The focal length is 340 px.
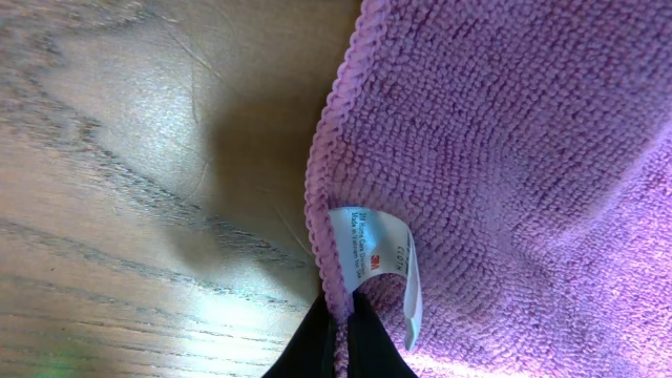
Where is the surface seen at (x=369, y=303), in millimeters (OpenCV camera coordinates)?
(7, 28, 84)

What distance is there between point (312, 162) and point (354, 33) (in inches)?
1.01

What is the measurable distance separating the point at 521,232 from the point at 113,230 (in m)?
0.095

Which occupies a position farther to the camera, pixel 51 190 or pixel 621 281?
pixel 621 281

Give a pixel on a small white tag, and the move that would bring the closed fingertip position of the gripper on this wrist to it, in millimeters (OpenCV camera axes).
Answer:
(369, 257), offset (8, -18, -15)

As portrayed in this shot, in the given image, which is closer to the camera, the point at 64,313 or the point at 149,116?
the point at 149,116

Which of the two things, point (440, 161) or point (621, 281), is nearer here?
point (440, 161)

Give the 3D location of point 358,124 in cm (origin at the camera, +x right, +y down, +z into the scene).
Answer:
(0.4, -1.3, 6.7)

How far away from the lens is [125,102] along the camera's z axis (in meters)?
0.065

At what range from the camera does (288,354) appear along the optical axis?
6.1 centimetres

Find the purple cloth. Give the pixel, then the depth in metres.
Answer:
(505,135), 0.071 metres

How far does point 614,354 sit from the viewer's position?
109 millimetres

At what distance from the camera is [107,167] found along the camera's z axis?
70mm

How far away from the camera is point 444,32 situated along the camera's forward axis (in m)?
0.061

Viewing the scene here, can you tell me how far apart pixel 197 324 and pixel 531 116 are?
0.319ft

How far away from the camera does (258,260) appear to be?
8.6cm

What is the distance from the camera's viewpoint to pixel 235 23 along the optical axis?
0.061m

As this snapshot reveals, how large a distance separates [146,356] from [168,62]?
83 mm

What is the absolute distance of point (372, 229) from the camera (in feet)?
0.254
